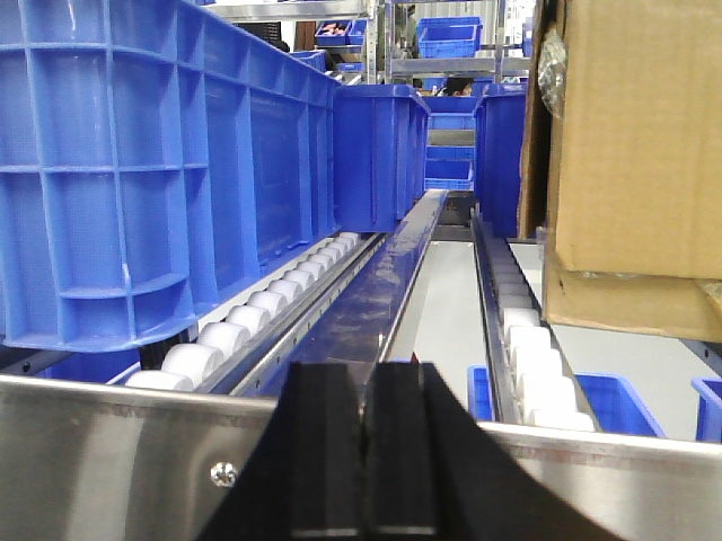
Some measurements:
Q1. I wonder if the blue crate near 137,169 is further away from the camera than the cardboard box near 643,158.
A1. no

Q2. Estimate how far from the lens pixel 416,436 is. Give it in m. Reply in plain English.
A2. Pixel 416,436 appears at a camera distance of 0.088 m.

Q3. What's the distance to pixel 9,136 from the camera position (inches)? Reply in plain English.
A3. The camera sees pixel 9,136 at a depth of 9.6 in.

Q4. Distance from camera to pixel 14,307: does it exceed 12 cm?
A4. yes

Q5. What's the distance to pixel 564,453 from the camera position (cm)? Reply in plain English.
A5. The distance between the lens and pixel 564,453 is 17.4 cm.

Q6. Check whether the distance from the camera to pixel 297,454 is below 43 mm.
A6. no

